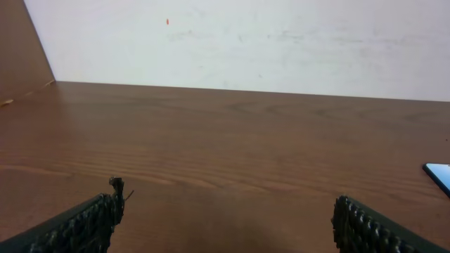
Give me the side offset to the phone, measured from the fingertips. Right by 325 millimetres.
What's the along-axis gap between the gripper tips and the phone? Approximately 215 millimetres.
